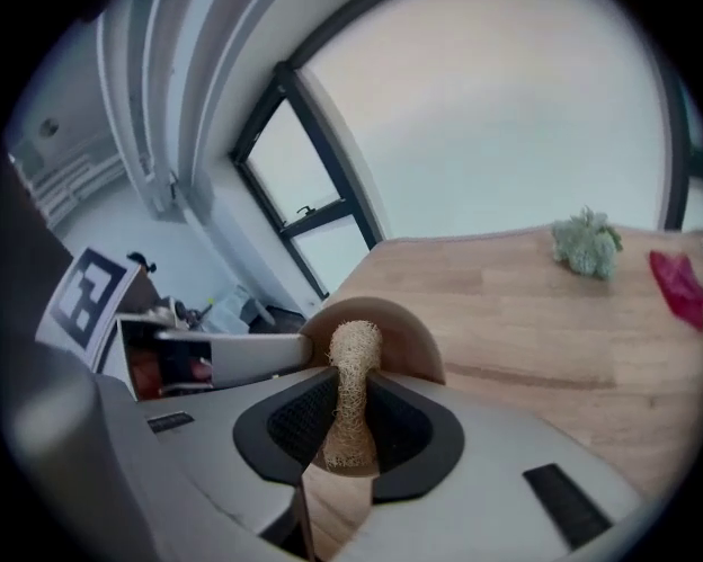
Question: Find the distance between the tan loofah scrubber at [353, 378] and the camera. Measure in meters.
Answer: about 0.101 m

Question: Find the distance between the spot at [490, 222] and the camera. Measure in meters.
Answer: about 0.617 m

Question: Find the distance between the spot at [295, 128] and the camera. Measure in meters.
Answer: about 0.749 m

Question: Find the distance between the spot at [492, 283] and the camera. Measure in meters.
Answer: about 0.260 m

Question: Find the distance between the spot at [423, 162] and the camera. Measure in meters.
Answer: about 0.623 m

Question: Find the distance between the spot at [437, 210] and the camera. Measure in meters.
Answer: about 0.730 m

